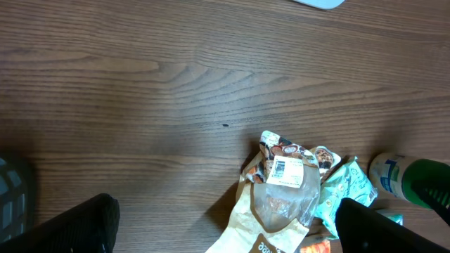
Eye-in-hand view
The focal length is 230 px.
1. In which lateral direction, left or right, does the bottle at pixel [413, 178] sit relative to the gripper?
right
2. Looking down the gripper's axis, how far ahead of the tips is the white label at pixel [286, 172], in cm?
16.6
3. how much do we shift the wrist sideways to center the fingers on the pale green tissue packet at pixel [347, 185]
Use cm.
right: 18.8
4. Tell me the sideways offset of the white label at pixel [286, 172] relative to the end effector. Use cm.
right: 7.8
5. Would moving the gripper 10 centimeters in its pointing direction leave it still before the pale green tissue packet at pixel [347, 185]? Reply YES or NO.
YES
